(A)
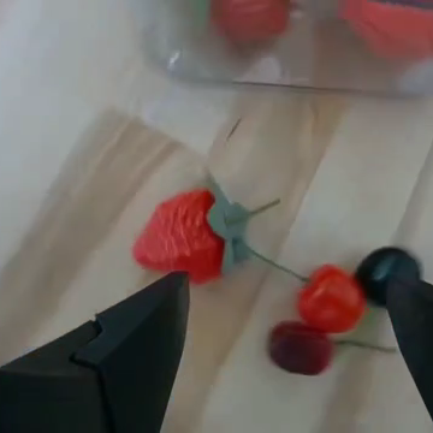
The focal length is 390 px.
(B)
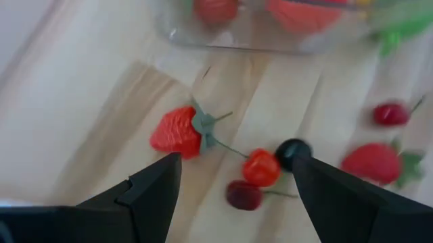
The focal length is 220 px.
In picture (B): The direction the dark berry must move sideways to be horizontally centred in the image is left.
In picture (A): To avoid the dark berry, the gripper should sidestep left.
